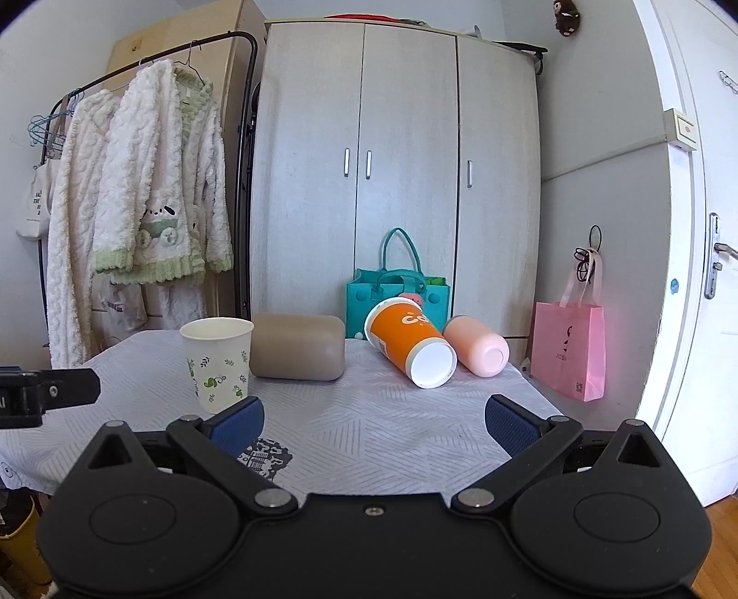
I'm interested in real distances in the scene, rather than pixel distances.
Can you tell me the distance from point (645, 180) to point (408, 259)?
779 mm

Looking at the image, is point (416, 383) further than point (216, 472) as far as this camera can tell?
Yes

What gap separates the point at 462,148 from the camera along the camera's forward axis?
1.061 meters

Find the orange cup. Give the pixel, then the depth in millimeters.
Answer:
(408, 343), 387 millimeters

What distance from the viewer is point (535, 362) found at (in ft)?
3.485

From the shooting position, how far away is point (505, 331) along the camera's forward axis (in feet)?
4.074

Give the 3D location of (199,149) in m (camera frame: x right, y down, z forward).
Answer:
(-0.527, -0.520, 0.848)

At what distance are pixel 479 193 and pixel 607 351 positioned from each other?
26.71 inches

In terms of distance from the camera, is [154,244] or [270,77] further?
[270,77]

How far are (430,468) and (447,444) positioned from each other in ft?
0.128

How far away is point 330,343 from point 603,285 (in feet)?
2.780

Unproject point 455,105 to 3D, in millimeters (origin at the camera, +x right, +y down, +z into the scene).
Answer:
(292, -764, 1019)

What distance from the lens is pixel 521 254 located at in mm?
1180

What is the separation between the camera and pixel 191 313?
1.068 meters

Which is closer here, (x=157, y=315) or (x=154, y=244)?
(x=154, y=244)

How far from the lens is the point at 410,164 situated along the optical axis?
1.058m

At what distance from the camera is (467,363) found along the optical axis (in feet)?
1.381

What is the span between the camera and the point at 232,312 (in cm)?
132.6
